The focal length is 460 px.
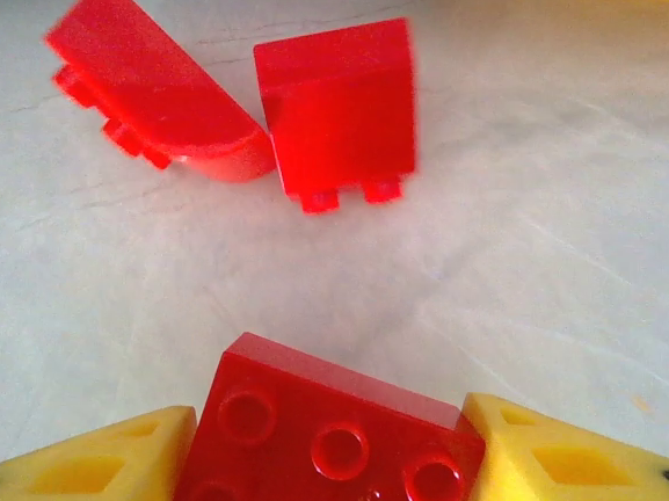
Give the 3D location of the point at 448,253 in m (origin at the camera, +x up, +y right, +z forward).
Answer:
(-0.001, 0.030, 0.121)

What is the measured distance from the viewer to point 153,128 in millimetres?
90

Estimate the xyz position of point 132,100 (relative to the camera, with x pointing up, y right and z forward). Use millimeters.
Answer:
(30, -41, 91)

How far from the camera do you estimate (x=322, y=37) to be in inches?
3.53

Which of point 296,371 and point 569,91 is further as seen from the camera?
point 569,91

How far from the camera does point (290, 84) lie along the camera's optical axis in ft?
0.294

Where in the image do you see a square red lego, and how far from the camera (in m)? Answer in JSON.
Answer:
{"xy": [339, 108], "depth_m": 0.093}

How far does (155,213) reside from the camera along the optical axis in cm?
12.2

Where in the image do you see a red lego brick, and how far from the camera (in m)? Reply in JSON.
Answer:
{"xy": [321, 437], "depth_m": 0.072}

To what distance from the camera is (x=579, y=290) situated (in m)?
0.120

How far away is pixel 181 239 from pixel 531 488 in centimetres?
9.7

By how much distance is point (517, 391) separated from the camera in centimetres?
12.0

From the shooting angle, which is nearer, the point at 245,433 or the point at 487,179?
the point at 245,433

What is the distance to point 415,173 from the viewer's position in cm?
12.1

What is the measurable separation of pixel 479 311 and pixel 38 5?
0.147 metres

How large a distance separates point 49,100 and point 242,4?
60 mm

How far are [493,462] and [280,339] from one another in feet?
0.206

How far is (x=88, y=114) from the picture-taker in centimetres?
12.3

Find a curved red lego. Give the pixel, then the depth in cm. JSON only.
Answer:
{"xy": [153, 96], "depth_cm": 9.1}

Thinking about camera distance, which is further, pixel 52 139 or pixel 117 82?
pixel 52 139
